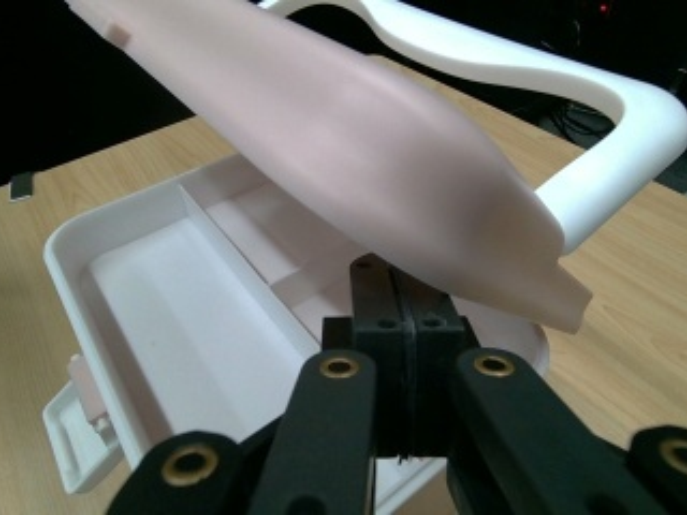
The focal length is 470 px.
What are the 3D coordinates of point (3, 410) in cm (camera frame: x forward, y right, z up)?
(32.2, -23.3, -10.5)

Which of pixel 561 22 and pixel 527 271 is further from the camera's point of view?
pixel 561 22

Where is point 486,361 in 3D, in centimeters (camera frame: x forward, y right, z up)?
(7.3, 2.3, -1.6)

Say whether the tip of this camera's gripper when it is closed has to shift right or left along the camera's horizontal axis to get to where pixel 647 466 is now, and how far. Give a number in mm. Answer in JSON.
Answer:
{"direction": "right", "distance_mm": 24}

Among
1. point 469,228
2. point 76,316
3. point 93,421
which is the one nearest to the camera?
point 469,228

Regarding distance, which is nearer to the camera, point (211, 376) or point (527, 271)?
point (527, 271)

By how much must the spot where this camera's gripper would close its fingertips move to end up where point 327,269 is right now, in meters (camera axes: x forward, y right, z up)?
(0.128, -0.019, 0.000)

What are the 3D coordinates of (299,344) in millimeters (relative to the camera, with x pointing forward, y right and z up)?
(215, -20, -40)

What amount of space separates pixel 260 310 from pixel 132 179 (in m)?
0.347

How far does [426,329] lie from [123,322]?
20.1 cm

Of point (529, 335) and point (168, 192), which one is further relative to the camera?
point (168, 192)

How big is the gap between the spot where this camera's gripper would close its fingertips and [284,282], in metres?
0.120

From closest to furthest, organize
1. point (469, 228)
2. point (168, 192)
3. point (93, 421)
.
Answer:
point (469, 228) → point (93, 421) → point (168, 192)

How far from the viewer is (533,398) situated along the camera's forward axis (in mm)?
64

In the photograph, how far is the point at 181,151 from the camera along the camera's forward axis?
1.774 ft

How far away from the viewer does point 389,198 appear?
7.7 cm

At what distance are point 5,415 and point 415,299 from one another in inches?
13.76

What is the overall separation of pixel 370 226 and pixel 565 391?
29.2 cm

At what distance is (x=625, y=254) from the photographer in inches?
15.72

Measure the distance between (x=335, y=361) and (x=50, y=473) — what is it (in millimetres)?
305

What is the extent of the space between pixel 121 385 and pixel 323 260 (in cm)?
10.7

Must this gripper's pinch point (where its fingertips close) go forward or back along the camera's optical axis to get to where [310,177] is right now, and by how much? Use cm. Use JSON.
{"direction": "back", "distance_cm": 3.2}

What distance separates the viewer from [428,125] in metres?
0.074

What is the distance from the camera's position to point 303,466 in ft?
0.172

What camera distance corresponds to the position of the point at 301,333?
208 mm

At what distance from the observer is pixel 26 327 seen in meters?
0.372

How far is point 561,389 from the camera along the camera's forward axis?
0.313 metres
